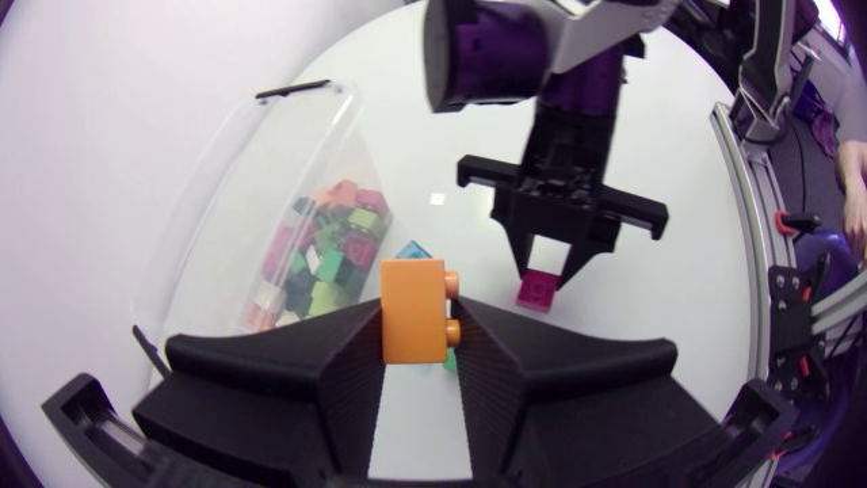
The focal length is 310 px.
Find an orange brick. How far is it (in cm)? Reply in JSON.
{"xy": [413, 312], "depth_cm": 8.9}
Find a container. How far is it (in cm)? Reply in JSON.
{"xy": [237, 191], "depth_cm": 31.4}
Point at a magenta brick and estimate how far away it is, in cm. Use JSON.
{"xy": [538, 288], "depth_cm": 24.7}
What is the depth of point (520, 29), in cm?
13.4
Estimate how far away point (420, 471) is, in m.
0.23
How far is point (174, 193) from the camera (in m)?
0.44
